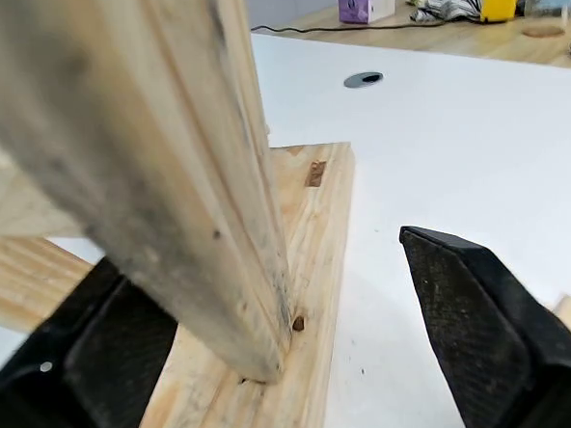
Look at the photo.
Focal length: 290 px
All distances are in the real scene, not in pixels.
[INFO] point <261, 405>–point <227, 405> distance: 1.5 cm
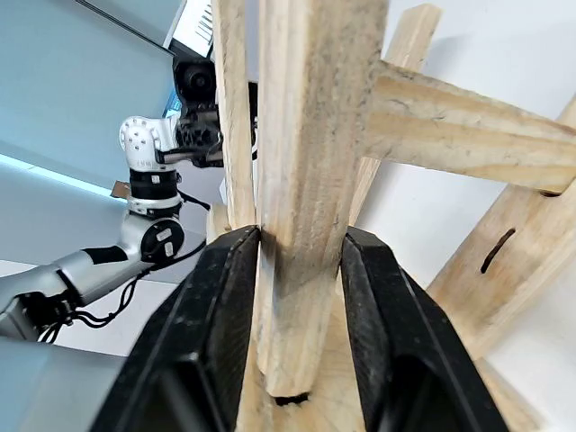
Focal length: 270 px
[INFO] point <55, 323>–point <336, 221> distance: 44.0 cm
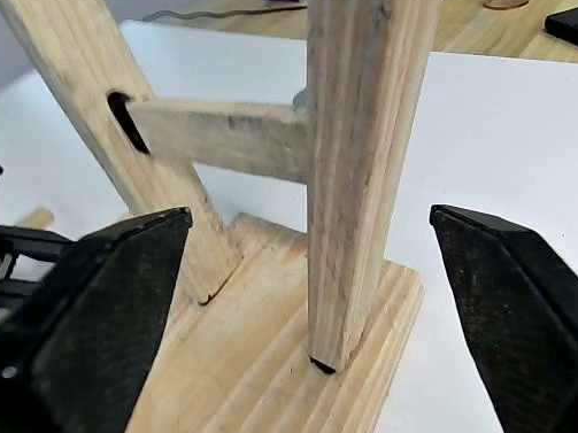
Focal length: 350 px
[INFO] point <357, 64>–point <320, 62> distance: 0.9 cm
